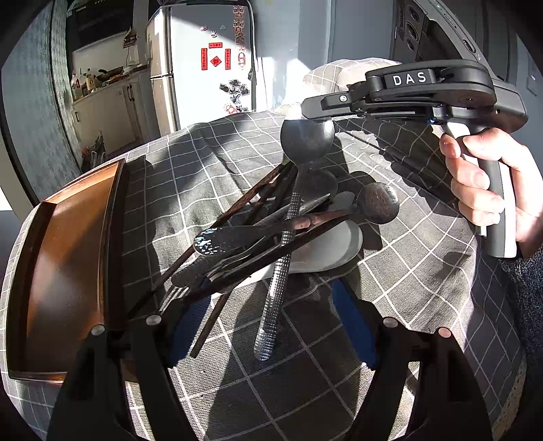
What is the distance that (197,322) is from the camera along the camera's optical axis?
86 mm

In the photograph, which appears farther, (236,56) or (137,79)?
(137,79)

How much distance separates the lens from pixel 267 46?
2.155ft

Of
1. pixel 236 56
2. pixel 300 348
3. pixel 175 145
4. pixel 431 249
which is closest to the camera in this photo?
pixel 300 348

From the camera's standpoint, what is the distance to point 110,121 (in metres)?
1.308

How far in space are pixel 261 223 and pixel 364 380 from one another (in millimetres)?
147

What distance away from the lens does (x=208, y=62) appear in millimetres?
615

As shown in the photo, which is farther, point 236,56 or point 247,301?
point 236,56

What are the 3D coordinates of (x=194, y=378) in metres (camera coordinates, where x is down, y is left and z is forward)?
(0.094, 0.046, 0.095)

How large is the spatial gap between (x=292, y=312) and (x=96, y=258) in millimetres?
175

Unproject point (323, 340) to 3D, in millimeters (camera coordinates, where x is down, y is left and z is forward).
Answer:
(74, -34, 115)

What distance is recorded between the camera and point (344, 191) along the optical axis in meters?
0.221

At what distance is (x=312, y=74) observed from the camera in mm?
400

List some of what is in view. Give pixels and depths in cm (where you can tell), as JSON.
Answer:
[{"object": "fork", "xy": [176, 295]}, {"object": "metal spoon", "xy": [307, 139], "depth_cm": 16.3}, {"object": "white ceramic spoon", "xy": [326, 244], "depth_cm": 15.9}, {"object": "wooden tray", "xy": [64, 258]}]

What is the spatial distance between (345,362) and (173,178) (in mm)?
259

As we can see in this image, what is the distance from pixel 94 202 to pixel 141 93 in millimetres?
1021

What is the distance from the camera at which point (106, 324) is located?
0.087 m

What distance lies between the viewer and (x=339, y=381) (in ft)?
0.311
